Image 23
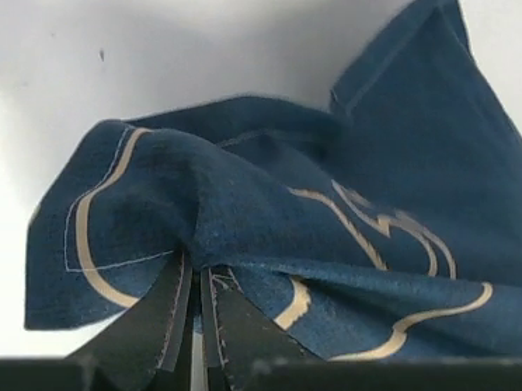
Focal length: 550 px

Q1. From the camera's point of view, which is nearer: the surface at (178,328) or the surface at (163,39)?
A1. The surface at (178,328)

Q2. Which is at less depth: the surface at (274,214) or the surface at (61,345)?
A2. The surface at (274,214)

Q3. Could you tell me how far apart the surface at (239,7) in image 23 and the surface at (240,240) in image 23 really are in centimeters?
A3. 25.3 cm

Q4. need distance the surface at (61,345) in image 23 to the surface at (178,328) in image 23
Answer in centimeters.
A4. 33.9 cm

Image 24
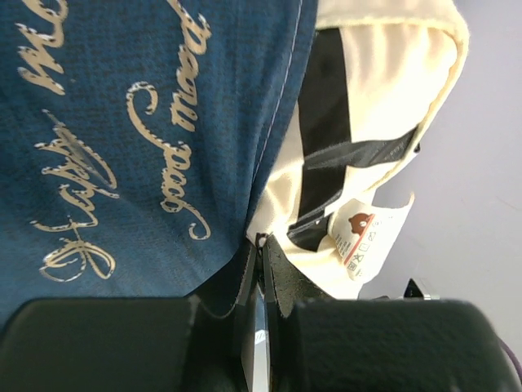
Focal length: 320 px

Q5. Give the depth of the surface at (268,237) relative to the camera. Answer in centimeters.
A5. 13.4 cm

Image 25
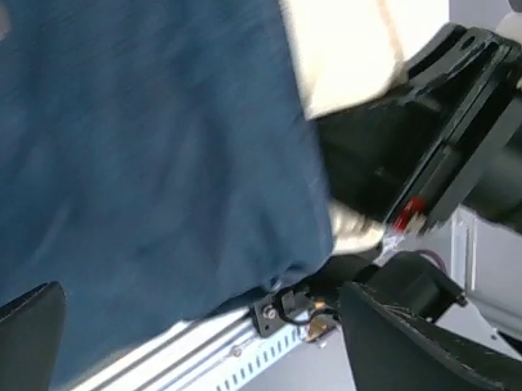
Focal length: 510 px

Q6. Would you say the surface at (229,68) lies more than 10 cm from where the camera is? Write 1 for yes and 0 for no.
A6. 1

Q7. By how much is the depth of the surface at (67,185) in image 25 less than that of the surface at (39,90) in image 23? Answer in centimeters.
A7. 8.7 cm

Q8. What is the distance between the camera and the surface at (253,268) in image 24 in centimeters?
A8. 10.2 cm

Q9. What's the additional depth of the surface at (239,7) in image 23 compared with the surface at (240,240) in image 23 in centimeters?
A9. 21.4 cm

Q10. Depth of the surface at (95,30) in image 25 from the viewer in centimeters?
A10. 21.1 cm

